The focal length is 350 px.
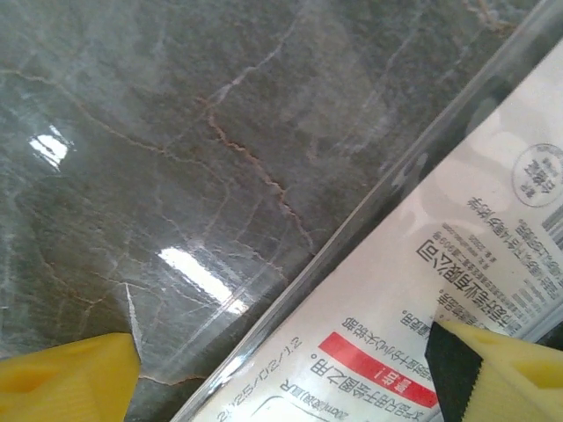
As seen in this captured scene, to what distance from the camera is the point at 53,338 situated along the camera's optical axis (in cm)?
8.7

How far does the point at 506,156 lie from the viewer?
7.9 cm

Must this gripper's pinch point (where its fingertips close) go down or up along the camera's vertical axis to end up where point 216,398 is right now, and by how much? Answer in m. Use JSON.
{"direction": "down", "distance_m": 0.020}

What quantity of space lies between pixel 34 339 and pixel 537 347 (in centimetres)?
11.7

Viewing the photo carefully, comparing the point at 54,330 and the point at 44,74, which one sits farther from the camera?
the point at 54,330

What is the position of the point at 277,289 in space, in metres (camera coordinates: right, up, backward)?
(0.000, -0.020, -0.091)

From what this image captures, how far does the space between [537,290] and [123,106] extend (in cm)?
11.4

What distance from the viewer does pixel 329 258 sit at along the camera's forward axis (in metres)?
0.089

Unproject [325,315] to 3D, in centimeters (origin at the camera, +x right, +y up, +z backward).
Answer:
(1.3, -2.7, -9.0)

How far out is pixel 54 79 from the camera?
6.2 centimetres

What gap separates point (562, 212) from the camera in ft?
0.281

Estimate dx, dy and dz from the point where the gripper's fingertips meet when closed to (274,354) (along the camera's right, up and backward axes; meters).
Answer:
(-0.002, -0.005, -0.001)

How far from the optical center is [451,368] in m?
0.081

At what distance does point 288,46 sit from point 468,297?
7.8cm

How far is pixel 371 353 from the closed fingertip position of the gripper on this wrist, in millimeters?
26

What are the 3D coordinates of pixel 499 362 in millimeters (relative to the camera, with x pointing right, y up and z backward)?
(43, -29, -67)

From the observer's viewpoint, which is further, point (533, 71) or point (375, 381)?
point (375, 381)

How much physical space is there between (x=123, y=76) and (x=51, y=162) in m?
0.023

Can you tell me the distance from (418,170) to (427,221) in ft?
0.041

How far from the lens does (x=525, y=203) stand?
0.275ft

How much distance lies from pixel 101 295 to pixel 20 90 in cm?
4.8

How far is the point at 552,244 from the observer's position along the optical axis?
0.089m

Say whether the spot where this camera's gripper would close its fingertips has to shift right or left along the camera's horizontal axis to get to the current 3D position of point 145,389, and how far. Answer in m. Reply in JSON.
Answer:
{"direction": "left", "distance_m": 0.039}

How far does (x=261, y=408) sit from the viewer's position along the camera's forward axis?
10.0cm
